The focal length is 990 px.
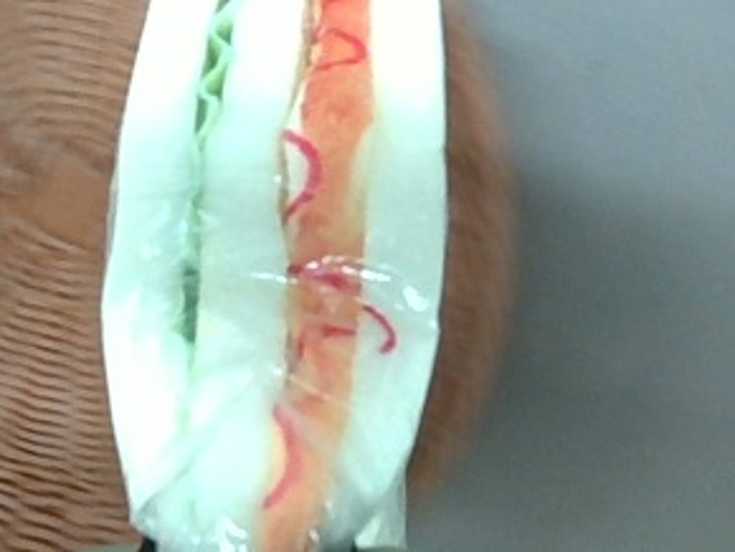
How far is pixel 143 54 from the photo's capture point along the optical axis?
0.557ft

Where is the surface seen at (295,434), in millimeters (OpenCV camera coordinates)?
(-10, 22, 142)

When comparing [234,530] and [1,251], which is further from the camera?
[1,251]

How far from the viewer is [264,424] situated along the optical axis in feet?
0.471

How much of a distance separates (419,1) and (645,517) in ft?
0.794

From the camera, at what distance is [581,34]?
314 mm

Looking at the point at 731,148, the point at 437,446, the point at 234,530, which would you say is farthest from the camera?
the point at 731,148

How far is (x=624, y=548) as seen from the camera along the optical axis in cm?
35.4

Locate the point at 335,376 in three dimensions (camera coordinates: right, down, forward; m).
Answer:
(-0.005, 0.014, 0.145)

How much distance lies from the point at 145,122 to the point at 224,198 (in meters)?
0.022

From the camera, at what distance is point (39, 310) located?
14.16 inches

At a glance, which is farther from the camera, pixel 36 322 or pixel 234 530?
pixel 36 322

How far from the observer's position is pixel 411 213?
153 mm

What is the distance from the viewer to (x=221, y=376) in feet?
0.482

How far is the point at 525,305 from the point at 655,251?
0.046 metres

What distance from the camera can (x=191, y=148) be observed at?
0.529 ft

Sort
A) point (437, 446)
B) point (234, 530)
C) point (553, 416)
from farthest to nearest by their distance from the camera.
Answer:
point (553, 416) → point (437, 446) → point (234, 530)

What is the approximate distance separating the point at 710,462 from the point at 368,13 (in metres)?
0.236

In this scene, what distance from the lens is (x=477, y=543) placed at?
362 millimetres

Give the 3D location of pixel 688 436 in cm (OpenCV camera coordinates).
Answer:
(10.8, 5.4, 34.1)

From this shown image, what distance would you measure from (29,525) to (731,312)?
254mm

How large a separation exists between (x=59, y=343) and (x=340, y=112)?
0.235 metres
